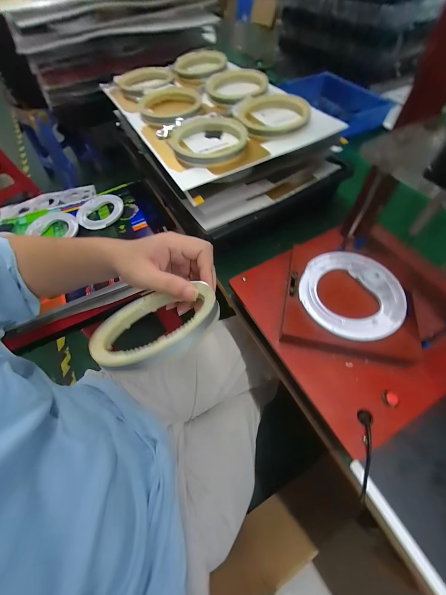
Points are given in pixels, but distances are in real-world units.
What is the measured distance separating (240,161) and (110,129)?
717 millimetres

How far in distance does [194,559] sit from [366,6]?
1304 mm

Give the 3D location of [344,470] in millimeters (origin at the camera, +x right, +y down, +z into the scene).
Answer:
(149, 212, 294)

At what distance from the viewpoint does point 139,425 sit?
39.9 centimetres

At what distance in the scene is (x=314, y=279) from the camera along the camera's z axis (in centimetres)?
34.3

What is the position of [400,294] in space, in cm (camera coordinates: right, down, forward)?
(23.4, -0.3, 31.6)

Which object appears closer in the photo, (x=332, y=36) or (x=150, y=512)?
(x=150, y=512)

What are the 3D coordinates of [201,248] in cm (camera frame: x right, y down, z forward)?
(-2.4, -5.3, 26.3)

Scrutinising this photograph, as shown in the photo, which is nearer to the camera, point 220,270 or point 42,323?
point 220,270

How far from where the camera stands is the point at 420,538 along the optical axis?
0.25 m

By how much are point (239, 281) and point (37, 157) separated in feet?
7.12

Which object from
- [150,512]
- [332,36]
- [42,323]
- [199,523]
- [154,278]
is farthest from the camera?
[332,36]

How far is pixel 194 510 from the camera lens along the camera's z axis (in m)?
0.36

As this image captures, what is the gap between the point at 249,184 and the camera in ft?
1.47

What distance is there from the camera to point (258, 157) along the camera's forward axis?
1.222 ft

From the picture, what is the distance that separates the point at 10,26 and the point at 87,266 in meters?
0.72

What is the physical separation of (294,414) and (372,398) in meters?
0.48

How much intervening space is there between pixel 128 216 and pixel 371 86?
3.006 feet

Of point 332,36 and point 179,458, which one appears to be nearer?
point 179,458

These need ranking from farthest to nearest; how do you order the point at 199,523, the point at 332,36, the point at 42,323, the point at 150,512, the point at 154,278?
1. the point at 332,36
2. the point at 42,323
3. the point at 199,523
4. the point at 150,512
5. the point at 154,278

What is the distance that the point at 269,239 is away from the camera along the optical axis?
0.44 metres

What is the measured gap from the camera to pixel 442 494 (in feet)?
0.90

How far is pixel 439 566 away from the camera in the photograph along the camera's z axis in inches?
9.59
